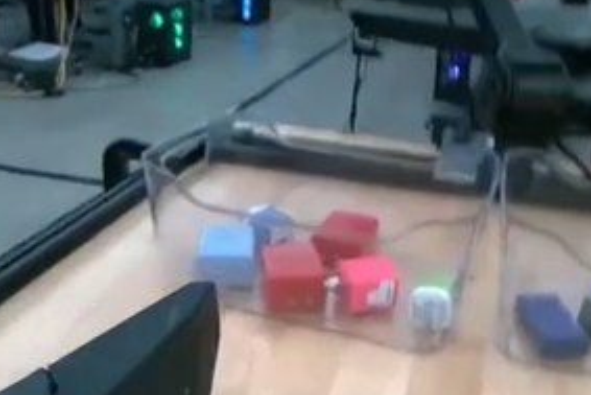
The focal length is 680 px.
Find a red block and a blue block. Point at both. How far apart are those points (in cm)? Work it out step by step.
Red block: at (293, 264), depth ≈ 49.6 cm
Blue block: at (224, 264), depth ≈ 49.3 cm
Difference in the image plane ≈ 5.0 cm
Depth difference = 49.6 - 49.3 = 0.3 cm
Total distance = √(difference in the image plane² + depth difference²) = √(5.0² + 0.3²) = 5.0 cm
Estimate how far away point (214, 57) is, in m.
5.321
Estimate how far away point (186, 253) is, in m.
0.500
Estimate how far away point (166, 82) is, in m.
4.633
